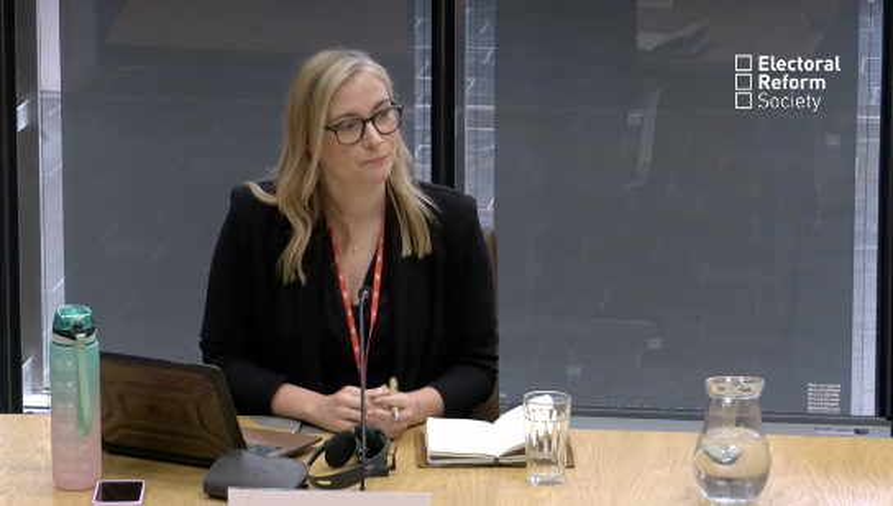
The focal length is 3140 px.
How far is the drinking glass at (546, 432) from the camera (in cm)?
454.3
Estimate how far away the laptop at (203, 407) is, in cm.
460.9
